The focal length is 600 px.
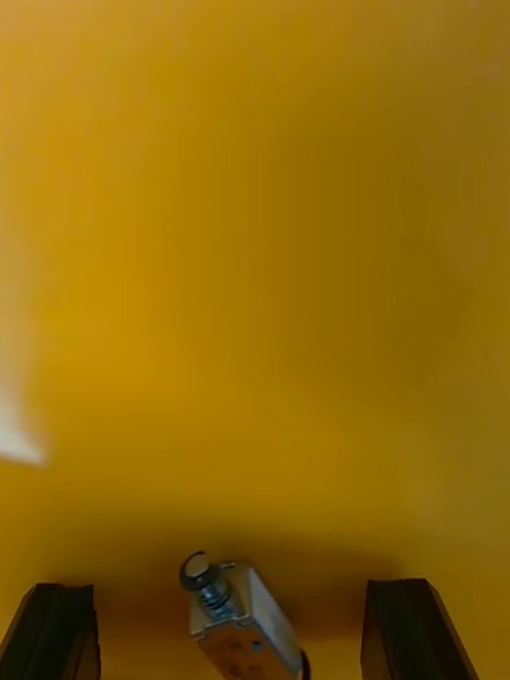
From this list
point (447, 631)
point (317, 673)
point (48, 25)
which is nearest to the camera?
point (48, 25)

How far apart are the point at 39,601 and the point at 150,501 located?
0.024 meters

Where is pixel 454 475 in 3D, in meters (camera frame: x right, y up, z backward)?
(0.030, -0.020, -0.091)

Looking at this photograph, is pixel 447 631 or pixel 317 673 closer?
pixel 447 631

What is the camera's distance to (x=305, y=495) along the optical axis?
3.63 inches

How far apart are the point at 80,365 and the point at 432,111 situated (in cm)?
5.3

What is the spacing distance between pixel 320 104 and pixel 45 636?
0.080 meters

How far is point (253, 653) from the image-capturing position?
0.094 m

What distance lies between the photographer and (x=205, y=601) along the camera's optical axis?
0.092m

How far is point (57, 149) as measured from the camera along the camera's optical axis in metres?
0.066

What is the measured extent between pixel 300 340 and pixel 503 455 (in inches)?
1.43

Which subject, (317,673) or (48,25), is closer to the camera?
(48,25)

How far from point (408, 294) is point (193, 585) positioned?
0.177 ft

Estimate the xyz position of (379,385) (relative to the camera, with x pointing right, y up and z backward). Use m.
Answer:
(0.017, -0.006, -0.082)

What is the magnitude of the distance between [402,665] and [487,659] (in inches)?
1.64

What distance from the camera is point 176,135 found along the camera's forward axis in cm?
6.5

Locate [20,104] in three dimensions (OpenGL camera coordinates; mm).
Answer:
(-25, 25, -63)

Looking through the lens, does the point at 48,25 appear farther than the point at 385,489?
No

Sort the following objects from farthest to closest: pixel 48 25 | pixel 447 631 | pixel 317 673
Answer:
pixel 317 673, pixel 447 631, pixel 48 25

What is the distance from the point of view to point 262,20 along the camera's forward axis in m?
0.060

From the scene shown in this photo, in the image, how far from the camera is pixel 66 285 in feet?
0.242

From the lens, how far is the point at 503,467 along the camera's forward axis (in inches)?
3.57

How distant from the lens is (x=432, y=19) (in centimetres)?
6.0
